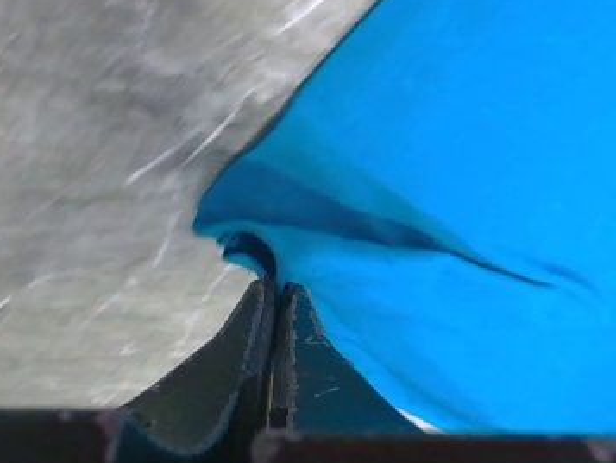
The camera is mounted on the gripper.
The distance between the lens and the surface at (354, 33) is 178 millimetres.
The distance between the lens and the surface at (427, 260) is 260 millimetres.
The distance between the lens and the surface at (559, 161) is 259 millimetres.
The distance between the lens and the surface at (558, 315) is 352 millimetres.
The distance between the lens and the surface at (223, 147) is 186 millimetres.
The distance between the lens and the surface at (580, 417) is 488 millimetres.
